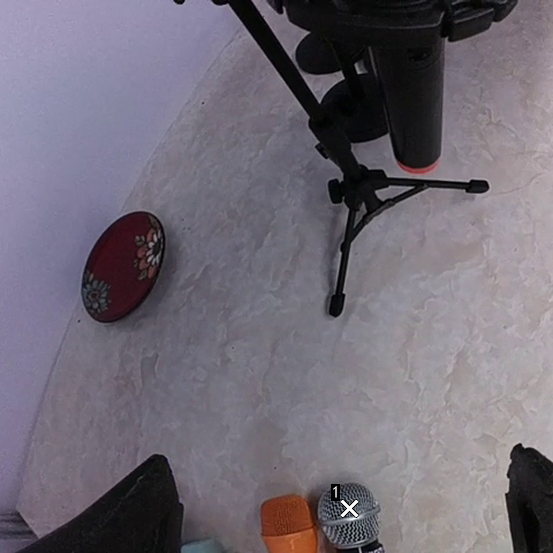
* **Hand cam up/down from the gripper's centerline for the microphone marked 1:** Down.
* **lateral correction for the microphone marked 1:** Right 0.008m.
